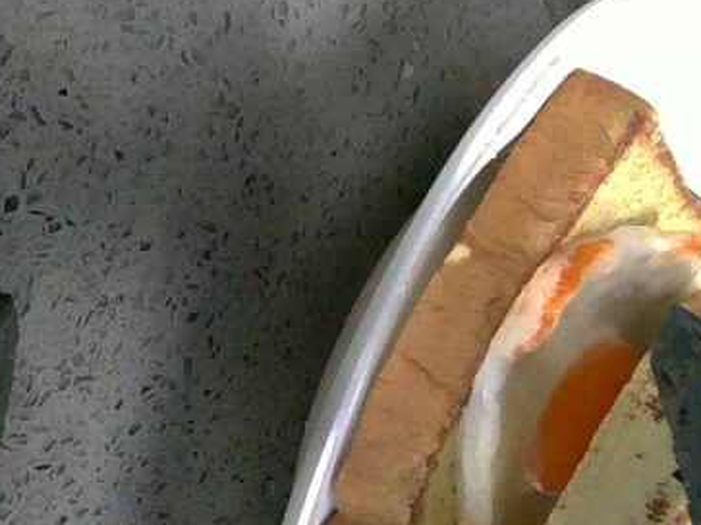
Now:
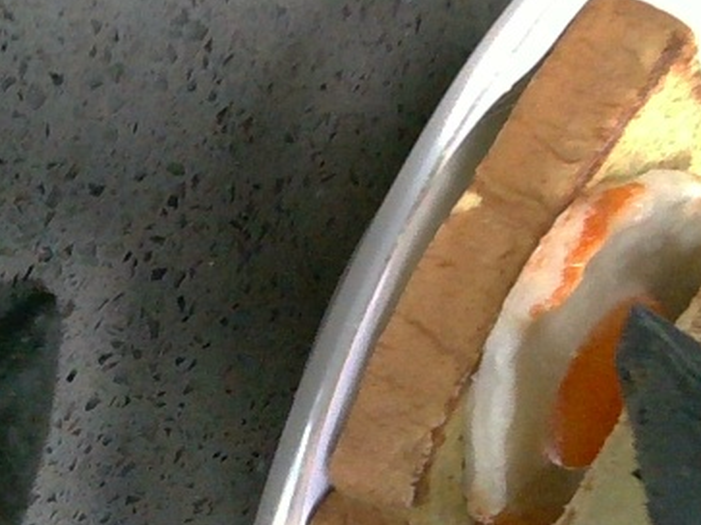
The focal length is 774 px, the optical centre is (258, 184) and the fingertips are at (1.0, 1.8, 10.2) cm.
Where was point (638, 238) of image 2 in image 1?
[609, 287]
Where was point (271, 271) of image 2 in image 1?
[286, 313]
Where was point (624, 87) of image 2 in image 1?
[594, 157]
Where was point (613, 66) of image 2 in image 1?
[584, 138]
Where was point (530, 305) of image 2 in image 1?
[512, 347]
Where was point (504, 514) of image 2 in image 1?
out of view
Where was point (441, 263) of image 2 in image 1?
[435, 307]
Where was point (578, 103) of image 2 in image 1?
[555, 169]
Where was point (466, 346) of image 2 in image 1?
[457, 381]
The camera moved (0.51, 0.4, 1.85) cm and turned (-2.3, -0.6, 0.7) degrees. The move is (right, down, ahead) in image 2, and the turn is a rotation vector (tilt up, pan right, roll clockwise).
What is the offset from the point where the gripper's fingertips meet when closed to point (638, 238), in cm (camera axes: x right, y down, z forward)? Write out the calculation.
Same point in image 1: (609, 287)
Lens distortion: small
With the camera's turn undone = (609, 287) rotated by (2.3, 0.6, -0.7) degrees = (618, 252)
Shift in x = 618 - 638 = -20 px
Pixels from centre = 618 - 258 = 360 px
Depth = (focal length * move right - pixels from centre * move ahead) / shift = (774 * 0.51 - 360 * 1.85) / (-20) = (394.74 - 666) / (-20) = -271.26 / (-20) = 13.6 cm
Right of the camera = (x - centre x) * depth / focal length = (638 - 258) * 13.6 / 774 = 6.7 cm
Down from the camera = (y - centre y) * depth / focal length = (238 - 184) * 13.6 / 774 = 0.9 cm
From the fingertips = (right, down, depth) - fingertips = (6.7, 0.9, 13.6) - (1.0, 1.8, 10.2) = (5.7, -0.9, 3.4) cm
Would closing now pinch that exact spot? no
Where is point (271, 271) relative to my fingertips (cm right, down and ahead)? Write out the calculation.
Same point in image 1: (286, 313)
Lens distortion: small
With the camera's turn undone = (286, 313) rotated by (2.3, 0.6, -0.7) degrees = (295, 281)
Shift in x = 295 - 271 = 24 px
Pixels from centre = 295 - 258 = 37 px
Depth = (focal length * move right - pixels from centre * move ahead) / shift = (774 * 0.51 - 37 * 1.85) / 24 = (394.74 - 68.45) / 24 = 326.29 / 24 = 13.6 cm
Right of the camera = (x - centre x) * depth / focal length = (271 - 258) * 13.6 / 774 = 0.2 cm
Down from the camera = (y - centre y) * depth / focal length = (271 - 184) * 13.6 / 774 = 1.5 cm
From the fingertips = (right, down, depth) - fingertips = (0.2, 1.5, 13.6) - (1.0, 1.8, 10.2) = (-0.8, -0.3, 3.4) cm
Would closing now pinch that exact spot? no
